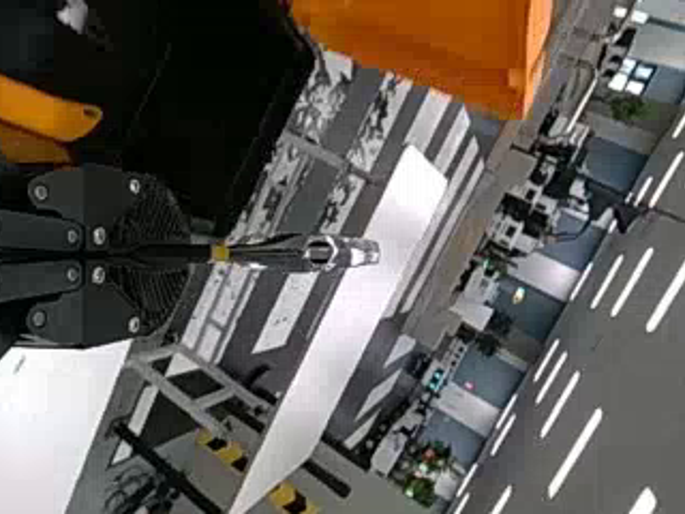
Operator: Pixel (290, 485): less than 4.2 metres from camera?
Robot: yes
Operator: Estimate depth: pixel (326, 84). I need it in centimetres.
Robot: 207.9 centimetres
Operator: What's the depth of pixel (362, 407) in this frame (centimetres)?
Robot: 733.7 centimetres
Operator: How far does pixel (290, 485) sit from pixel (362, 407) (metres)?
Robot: 4.946 metres
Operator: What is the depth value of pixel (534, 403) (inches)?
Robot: 411.4 inches
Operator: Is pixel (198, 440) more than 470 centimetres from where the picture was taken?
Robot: no
